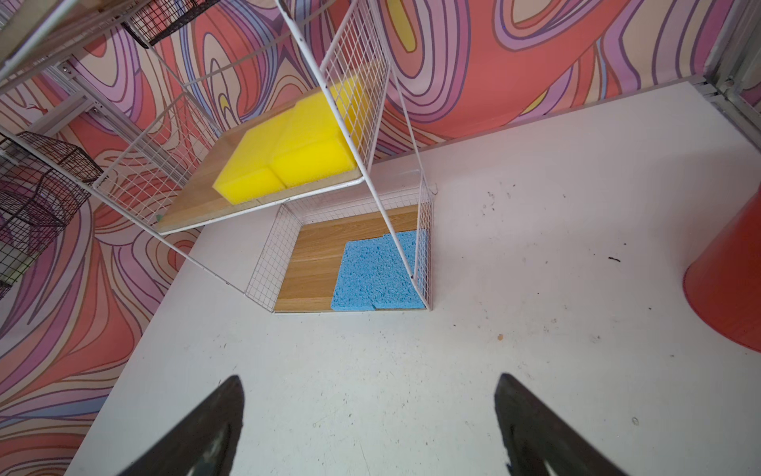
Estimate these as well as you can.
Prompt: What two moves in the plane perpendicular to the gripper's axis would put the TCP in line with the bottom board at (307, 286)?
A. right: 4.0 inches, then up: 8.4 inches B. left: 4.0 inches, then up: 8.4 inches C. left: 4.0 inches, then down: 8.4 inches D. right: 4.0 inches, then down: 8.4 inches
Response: C.

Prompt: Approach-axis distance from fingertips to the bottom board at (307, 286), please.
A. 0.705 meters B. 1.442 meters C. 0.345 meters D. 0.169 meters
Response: C.

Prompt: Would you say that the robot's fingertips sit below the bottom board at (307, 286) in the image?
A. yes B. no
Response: A.

